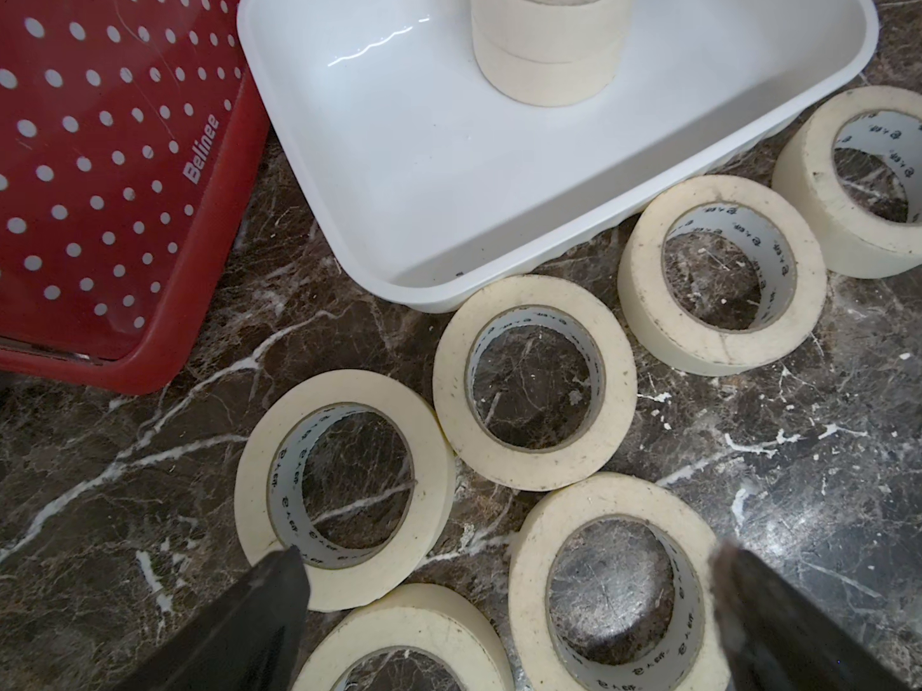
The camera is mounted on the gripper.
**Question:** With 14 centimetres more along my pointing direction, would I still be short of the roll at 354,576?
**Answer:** No

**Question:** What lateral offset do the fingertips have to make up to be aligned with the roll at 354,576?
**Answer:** 8 centimetres left

